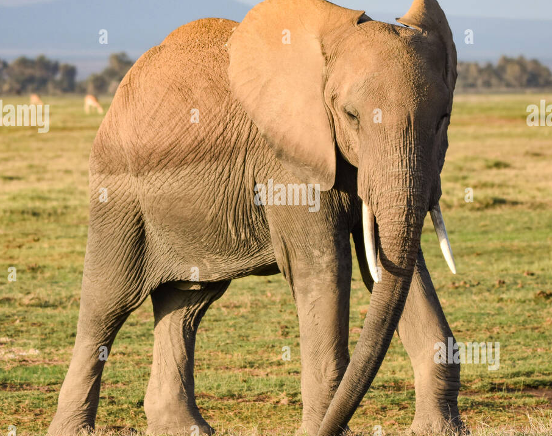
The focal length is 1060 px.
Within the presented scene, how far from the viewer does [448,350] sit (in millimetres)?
6469

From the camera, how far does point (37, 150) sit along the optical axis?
32152 millimetres

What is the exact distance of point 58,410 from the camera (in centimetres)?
722

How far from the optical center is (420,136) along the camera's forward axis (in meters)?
5.65

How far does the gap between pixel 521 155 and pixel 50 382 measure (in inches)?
844

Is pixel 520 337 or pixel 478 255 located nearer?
pixel 520 337

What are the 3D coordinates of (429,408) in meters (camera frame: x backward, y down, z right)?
(-6.43, 1.16, 0.94)

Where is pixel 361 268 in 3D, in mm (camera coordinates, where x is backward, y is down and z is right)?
(-6747, 324, 546)

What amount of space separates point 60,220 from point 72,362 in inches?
440

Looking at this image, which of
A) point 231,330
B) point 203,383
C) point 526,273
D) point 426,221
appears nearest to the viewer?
point 203,383

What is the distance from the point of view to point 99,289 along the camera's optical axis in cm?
719

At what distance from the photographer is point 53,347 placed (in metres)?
10.2

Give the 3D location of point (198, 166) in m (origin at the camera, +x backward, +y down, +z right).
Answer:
(-6.78, -0.33, -0.50)

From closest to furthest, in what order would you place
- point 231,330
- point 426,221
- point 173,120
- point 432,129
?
point 432,129 → point 173,120 → point 231,330 → point 426,221

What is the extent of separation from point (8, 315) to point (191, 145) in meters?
5.37

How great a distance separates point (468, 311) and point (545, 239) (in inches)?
201

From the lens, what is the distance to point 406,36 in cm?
592

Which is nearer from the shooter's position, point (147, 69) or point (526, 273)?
point (147, 69)

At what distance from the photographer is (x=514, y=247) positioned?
15361 mm

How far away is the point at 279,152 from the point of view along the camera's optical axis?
6381mm

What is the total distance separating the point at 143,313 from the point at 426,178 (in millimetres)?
6681

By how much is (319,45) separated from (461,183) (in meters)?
16.4

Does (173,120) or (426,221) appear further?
(426,221)
